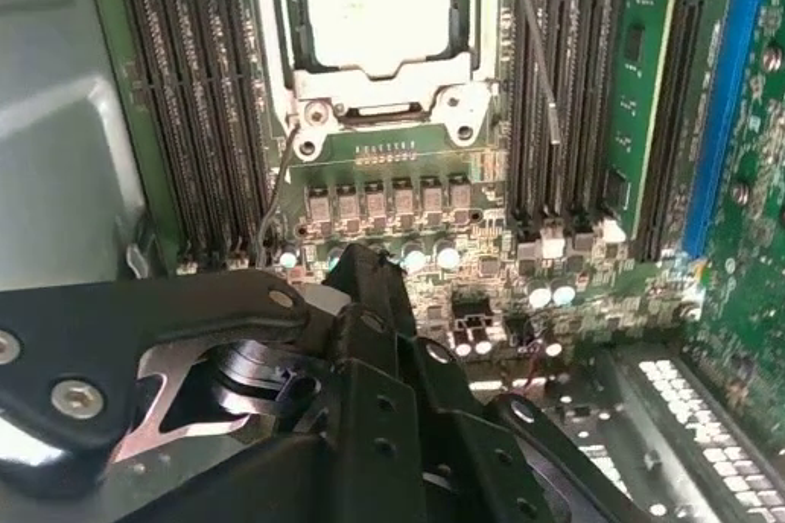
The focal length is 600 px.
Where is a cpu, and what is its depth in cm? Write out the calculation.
Pixel: (375, 9)
Opposite edges: (308, 14), (449, 14)
Size in the image = 449 - 308 = 141 px
Actual size ≈ 4.5 cm
Distance from the camera = focal length × actual size / size in the image = 600 × 4.5 / 141 = 19.1 cm
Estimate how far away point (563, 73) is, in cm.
20.1
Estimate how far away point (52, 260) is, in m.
0.169
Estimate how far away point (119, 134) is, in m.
0.216
